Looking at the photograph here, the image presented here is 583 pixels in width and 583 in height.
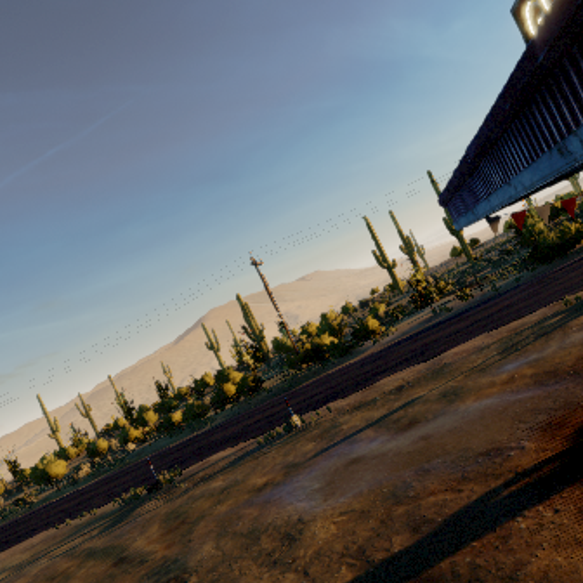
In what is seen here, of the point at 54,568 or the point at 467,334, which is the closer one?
the point at 54,568

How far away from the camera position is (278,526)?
11.7m

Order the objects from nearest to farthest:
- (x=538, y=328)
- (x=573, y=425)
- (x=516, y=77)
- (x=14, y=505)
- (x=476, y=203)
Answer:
(x=516, y=77) < (x=476, y=203) < (x=573, y=425) < (x=538, y=328) < (x=14, y=505)

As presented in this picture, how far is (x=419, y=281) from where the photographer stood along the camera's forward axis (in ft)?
158

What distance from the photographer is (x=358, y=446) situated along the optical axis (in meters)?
14.5

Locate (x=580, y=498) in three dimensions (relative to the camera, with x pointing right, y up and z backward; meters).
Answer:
(3.92, -2.82, -7.46)

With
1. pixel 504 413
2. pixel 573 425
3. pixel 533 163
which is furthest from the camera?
pixel 504 413

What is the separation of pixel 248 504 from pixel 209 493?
3.29m

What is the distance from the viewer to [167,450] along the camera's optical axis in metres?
31.1

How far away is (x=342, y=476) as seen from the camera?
12.9 m

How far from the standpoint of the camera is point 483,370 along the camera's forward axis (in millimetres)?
15783

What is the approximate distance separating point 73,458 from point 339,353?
46.1 meters

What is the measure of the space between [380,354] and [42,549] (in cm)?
1661

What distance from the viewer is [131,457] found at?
35910mm

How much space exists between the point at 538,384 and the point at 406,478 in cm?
408

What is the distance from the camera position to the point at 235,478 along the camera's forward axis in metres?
17.5

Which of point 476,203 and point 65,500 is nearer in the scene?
point 476,203

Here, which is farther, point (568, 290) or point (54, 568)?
point (568, 290)

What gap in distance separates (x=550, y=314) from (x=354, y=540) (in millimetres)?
11985

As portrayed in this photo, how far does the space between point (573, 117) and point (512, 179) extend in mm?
2105

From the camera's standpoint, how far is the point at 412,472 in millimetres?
11106

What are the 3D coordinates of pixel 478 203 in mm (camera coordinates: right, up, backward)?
(2779, 1289, -8293)

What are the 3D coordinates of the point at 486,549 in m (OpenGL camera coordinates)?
(2.58, -3.42, -7.26)
